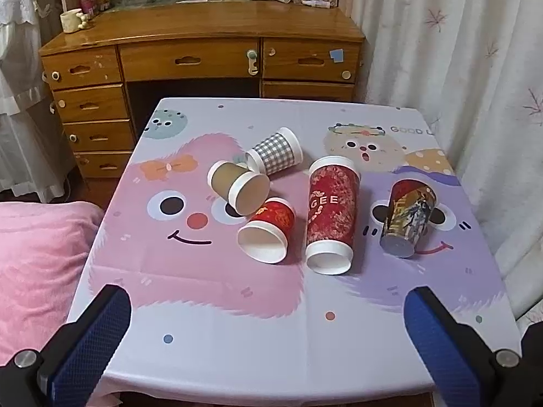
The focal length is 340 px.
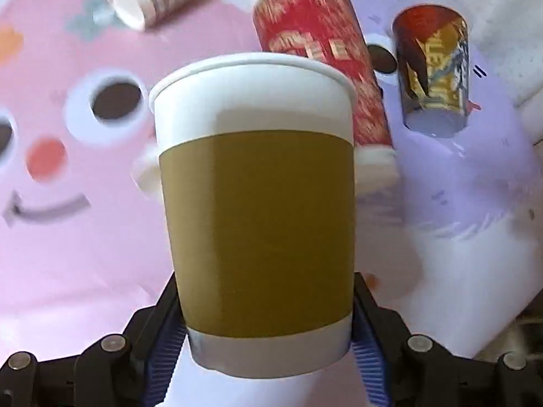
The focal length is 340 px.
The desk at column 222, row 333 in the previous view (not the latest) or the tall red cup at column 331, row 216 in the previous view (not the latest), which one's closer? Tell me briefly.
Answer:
The desk, by the look of it.
